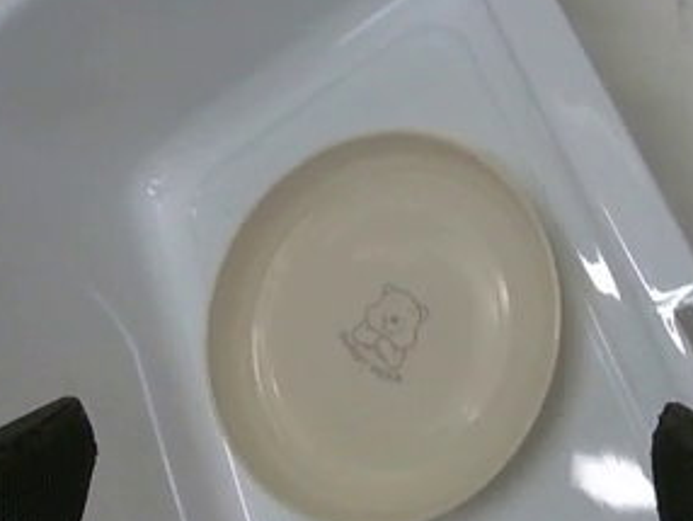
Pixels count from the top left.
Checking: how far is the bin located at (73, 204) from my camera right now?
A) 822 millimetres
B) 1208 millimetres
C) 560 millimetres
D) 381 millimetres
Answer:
C) 560 millimetres
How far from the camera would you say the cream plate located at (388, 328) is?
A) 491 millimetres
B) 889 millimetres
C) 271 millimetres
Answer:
A) 491 millimetres
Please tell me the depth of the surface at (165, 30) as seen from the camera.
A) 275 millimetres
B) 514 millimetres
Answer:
B) 514 millimetres
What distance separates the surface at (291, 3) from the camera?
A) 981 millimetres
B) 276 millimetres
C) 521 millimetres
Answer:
C) 521 millimetres
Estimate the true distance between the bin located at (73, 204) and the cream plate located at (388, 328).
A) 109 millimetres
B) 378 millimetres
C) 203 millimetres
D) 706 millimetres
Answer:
C) 203 millimetres
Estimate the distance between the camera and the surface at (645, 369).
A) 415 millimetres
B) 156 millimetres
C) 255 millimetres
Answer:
A) 415 millimetres
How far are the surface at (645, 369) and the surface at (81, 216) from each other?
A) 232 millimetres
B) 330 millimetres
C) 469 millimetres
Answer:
B) 330 millimetres
